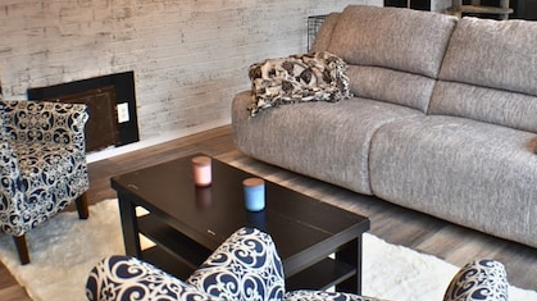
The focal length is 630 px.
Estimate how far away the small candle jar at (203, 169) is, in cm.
274.6
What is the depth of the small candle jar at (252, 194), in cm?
252.0
